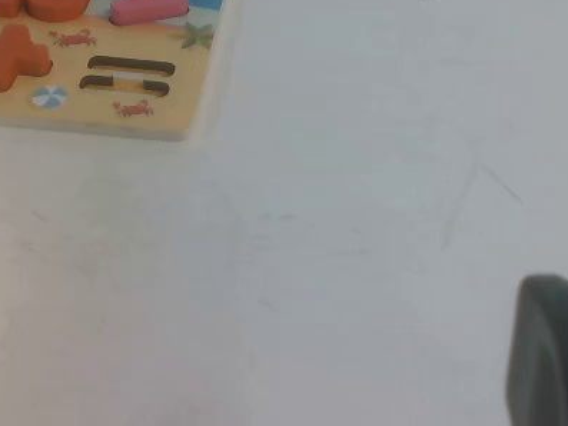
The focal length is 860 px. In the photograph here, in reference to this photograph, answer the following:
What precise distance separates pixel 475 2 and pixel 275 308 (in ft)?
0.676

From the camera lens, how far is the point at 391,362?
0.852 ft

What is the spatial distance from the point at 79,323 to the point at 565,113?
0.678 ft

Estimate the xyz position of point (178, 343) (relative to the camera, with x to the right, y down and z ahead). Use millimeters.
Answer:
(-32, 39, 260)

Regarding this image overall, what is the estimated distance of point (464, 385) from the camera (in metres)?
0.256

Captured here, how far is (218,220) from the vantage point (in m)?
0.297

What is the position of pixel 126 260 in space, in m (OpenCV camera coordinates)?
(-0.052, 0.016, 0.282)

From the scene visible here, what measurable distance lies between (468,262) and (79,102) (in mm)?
159

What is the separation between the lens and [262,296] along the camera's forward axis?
0.274m

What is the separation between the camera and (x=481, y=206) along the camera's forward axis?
308mm

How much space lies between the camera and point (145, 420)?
0.242 m

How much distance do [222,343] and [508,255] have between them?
10.1 cm

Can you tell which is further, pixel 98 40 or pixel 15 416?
pixel 98 40

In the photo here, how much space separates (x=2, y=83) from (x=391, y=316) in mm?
177

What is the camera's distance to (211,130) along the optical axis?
0.331 m

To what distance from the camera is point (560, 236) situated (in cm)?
30.0

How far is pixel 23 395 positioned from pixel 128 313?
0.039 meters

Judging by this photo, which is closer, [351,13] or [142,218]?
[142,218]

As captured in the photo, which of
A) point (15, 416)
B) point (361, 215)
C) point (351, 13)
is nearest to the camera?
point (15, 416)

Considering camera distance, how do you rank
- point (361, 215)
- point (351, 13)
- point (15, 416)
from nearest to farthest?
1. point (15, 416)
2. point (361, 215)
3. point (351, 13)

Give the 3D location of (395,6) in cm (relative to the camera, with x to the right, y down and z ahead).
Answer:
(5.2, -9.6, 39.9)

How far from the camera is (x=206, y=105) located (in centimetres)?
34.2

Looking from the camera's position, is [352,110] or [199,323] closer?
[199,323]
